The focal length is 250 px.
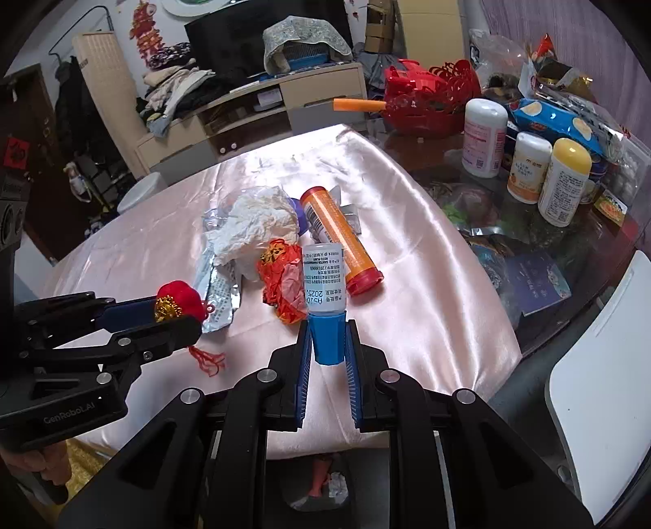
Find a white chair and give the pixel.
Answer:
[602, 366]

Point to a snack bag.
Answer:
(558, 122)

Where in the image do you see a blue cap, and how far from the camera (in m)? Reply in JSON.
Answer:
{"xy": [329, 339], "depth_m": 0.111}

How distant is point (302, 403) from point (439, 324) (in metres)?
0.130

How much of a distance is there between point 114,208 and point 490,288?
248.1 cm

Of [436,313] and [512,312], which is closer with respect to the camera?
[436,313]

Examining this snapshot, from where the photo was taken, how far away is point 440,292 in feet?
0.582

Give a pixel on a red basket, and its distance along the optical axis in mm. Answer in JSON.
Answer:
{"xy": [431, 102], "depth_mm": 293}

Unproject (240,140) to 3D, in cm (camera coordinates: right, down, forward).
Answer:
(-54.7, -82.2, 141.0)

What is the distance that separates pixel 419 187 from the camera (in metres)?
0.247

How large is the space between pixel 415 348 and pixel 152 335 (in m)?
0.163

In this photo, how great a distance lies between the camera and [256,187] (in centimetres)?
33.2

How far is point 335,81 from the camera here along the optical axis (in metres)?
1.152

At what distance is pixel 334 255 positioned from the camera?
109mm

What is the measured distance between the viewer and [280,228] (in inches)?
8.54

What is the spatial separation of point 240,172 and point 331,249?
384 millimetres

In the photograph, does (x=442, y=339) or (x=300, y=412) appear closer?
(x=300, y=412)

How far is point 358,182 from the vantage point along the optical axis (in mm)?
303

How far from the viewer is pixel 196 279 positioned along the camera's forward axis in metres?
0.230

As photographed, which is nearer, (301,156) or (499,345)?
(499,345)

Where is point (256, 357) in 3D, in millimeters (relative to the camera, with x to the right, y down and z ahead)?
(-54, 71, 184)
